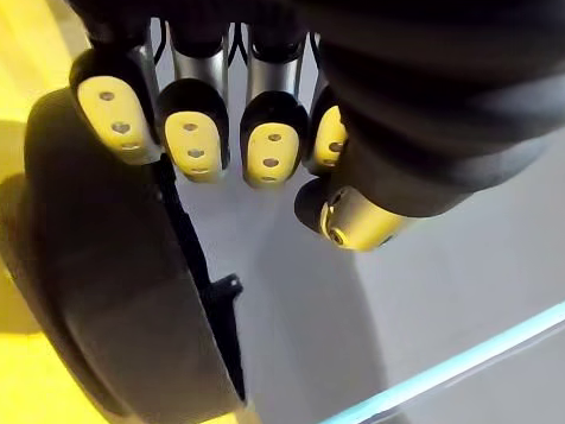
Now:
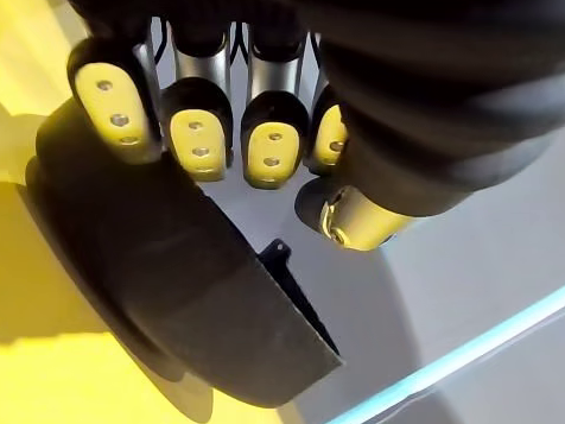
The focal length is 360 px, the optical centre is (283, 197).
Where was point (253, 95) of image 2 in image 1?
on the gripper
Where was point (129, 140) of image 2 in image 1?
moved
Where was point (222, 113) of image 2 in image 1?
on the gripper
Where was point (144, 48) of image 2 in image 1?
on the gripper
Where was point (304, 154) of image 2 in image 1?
on the gripper
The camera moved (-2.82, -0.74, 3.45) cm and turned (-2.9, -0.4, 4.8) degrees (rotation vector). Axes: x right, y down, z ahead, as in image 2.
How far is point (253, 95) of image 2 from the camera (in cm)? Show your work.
Same point in image 1: it moves with the camera, so can't triangulate
Depth by eye ≈ 9.8 cm
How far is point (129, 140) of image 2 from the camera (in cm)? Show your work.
Same point in image 1: it moved, so can't triangulate
Depth by eye ≈ 9.2 cm
